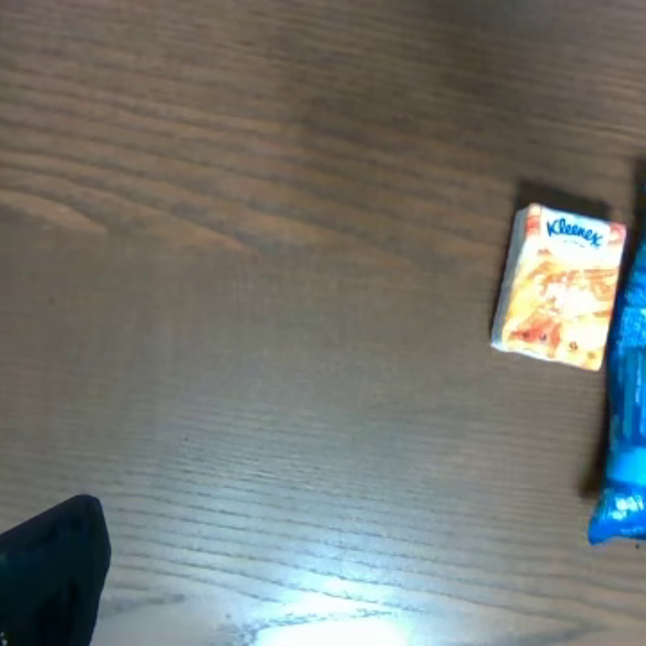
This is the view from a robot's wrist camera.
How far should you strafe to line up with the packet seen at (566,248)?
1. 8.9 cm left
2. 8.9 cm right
2
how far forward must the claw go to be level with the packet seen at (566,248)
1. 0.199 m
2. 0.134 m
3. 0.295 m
1
